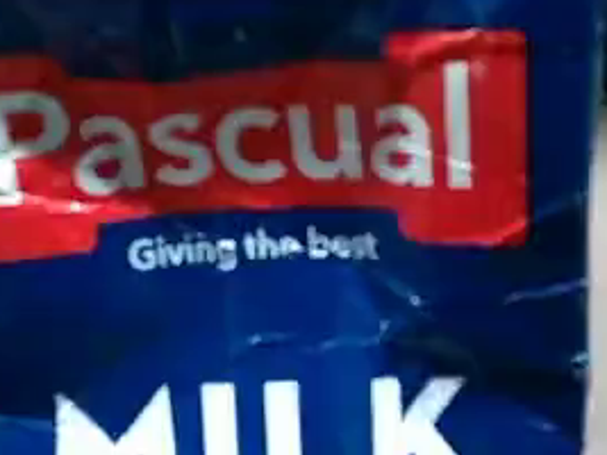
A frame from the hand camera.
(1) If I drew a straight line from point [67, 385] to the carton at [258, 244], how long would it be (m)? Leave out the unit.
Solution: 0.021
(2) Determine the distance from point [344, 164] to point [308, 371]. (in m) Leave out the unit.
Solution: 0.018
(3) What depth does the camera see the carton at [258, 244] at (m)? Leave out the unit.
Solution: 0.075
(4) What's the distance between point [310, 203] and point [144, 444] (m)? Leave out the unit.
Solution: 0.026
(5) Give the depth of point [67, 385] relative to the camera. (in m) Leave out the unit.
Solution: 0.079
